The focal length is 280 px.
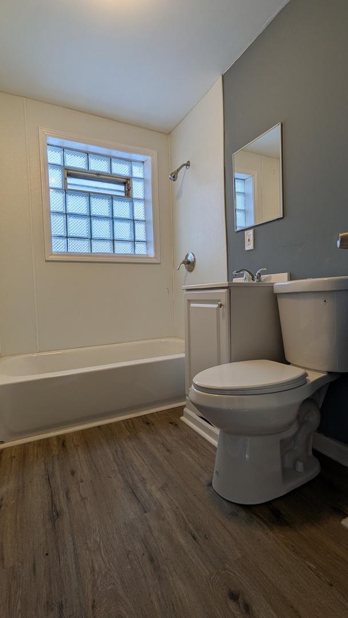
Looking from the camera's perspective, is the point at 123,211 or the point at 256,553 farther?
the point at 123,211

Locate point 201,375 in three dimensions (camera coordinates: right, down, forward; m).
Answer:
(0.11, 0.27, 1.16)

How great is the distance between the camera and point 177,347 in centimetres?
255

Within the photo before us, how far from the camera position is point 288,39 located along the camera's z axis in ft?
4.84

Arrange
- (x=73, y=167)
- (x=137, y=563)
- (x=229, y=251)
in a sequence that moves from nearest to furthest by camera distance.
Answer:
(x=137, y=563) < (x=229, y=251) < (x=73, y=167)

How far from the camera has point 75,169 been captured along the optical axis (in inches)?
94.9

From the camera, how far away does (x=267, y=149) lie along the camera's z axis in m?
1.64

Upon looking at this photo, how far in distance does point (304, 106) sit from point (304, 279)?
0.87 metres

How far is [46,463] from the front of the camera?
4.53 feet

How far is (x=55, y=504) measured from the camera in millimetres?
1105

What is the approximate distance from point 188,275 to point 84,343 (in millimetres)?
1059

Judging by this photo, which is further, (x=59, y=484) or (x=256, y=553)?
(x=59, y=484)

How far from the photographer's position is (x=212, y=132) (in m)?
2.11

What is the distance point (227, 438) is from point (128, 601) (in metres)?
0.56

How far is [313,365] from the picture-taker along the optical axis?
4.04 ft

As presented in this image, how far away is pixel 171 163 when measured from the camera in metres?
2.71

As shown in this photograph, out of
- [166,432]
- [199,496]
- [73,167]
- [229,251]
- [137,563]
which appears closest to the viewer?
[137,563]

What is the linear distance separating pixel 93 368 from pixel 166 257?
1.37 metres

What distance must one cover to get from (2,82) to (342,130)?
2.20m

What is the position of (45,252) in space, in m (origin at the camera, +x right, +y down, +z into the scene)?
(-1.01, -0.44, 2.23)

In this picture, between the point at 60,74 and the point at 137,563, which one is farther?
the point at 60,74

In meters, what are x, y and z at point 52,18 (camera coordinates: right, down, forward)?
(-0.66, -1.57, 1.54)

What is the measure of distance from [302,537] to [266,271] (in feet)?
4.02
